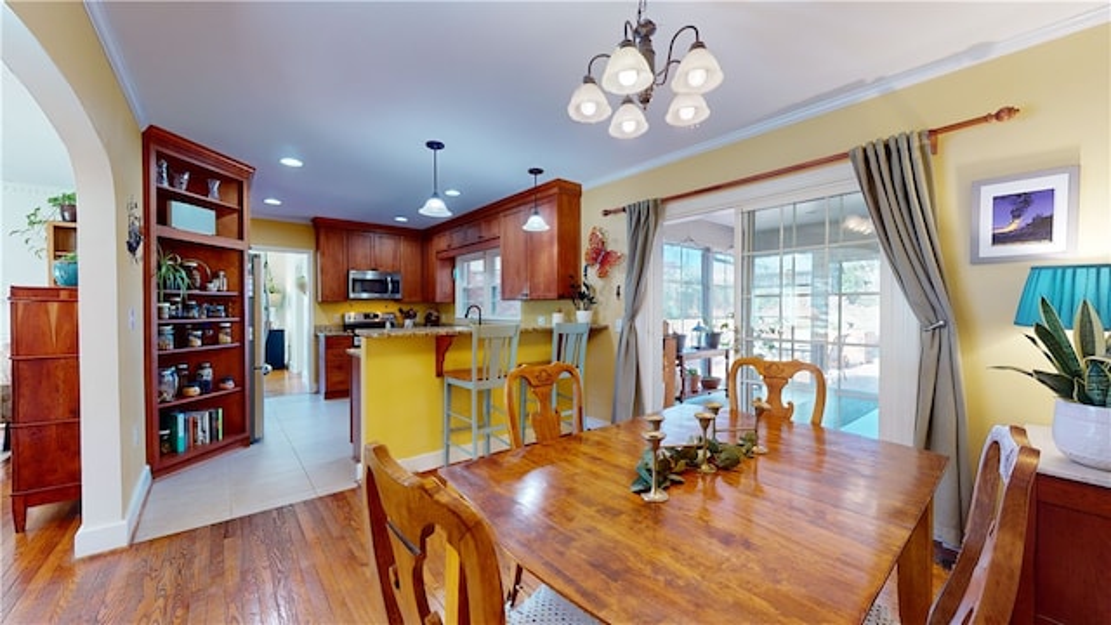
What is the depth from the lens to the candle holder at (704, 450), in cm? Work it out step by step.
Edges: (705, 411), (706, 473)
True size parallel to the image plane ≈ 19.1 cm
Size in the image = √((706 - 705)² + (473 - 411)²) = 62 px
Focal length ≈ 440 px
Depth = focal length · true size / size in the image = 440 · 19.1 / 62 = 135.5 cm
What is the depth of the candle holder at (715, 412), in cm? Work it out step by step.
Edges: (717, 401), (711, 437)
True size parallel to the image plane ≈ 12.9 cm
Size in the image = √((717 - 711)² + (437 - 401)²) = 36 px
Depth = focal length · true size / size in the image = 440 · 12.9 / 36 = 157.7 cm
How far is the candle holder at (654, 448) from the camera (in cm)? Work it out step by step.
Edges: (655, 430), (655, 503)
True size parallel to the image plane ≈ 18.8 cm
Size in the image = 503 - 430 = 73 px
Depth = focal length · true size / size in the image = 440 · 18.8 / 73 = 113.3 cm
